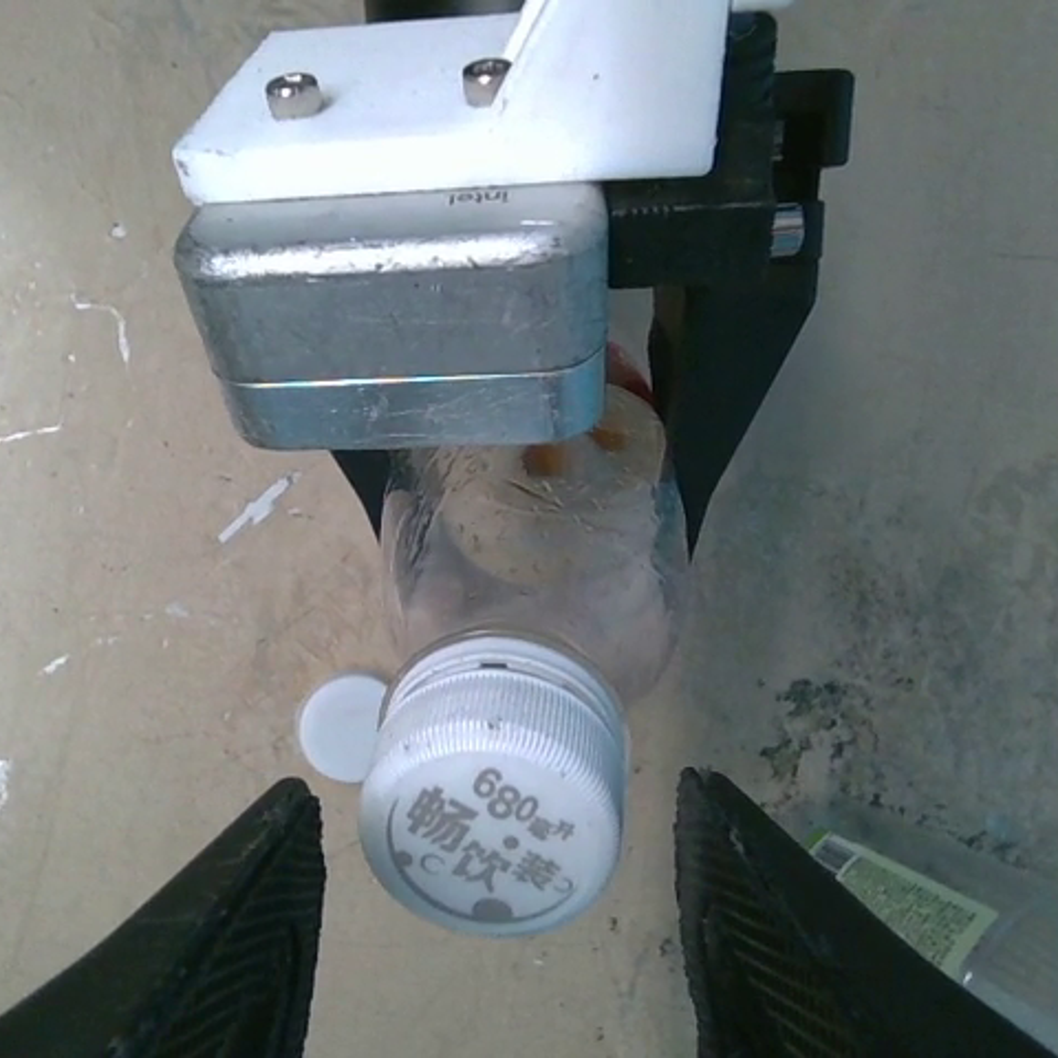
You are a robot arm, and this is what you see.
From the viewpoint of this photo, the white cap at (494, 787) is 0.090 m away.
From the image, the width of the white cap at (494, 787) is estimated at 0.028 m.
